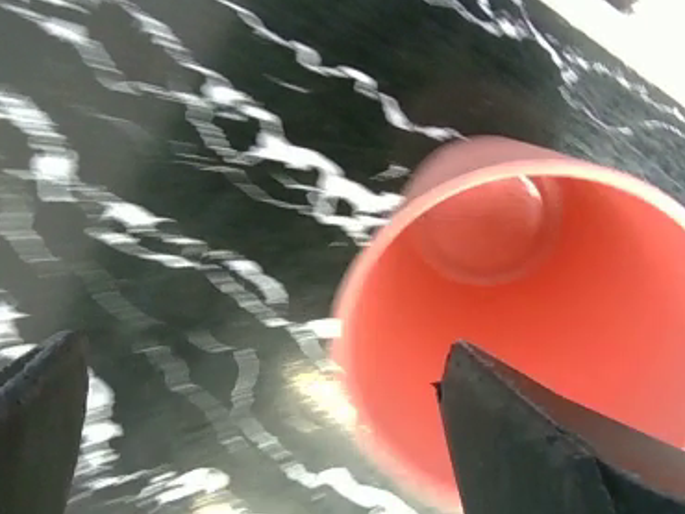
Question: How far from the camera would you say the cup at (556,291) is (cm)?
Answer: 26.7 centimeters

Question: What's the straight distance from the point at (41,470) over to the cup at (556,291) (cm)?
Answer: 19.7 centimeters

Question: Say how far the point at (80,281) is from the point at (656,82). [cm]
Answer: 24.7 centimeters

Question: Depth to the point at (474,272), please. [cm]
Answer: 29.8 centimeters

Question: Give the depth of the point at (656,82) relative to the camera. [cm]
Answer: 27.2 centimeters

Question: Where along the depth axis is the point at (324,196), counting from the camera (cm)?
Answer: 29.6 centimeters

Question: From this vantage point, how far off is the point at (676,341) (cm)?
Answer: 18.9 centimeters

